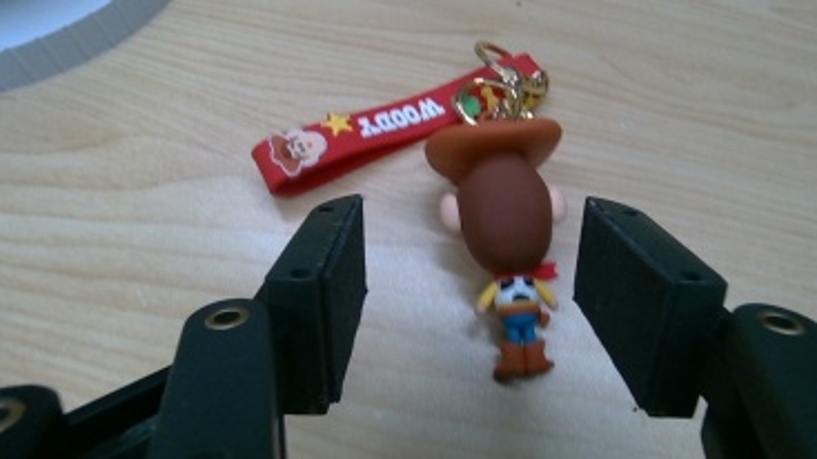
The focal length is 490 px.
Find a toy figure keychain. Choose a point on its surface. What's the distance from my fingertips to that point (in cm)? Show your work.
Where the fingertips would meet: pixel (471, 246), depth: about 11.2 cm
Toy figure keychain: pixel (488, 152), depth: about 13.8 cm
Ahead = object depth - fingertip depth = 13.8 - 11.2 = 2.6 cm
Right of the fingertips: about 0.7 cm
Down from the fingertips: about -2.5 cm
Straight-line distance = sqrt(ahead^2 + right^2 + down^2) = sqrt(2.6^2 + 0.7^2 + (-2.5)^2) = 3.7 cm
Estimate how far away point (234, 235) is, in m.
0.151
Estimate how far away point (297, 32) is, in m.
0.200
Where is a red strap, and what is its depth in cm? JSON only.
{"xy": [308, 154], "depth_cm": 15.2}
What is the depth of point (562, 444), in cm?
12.3
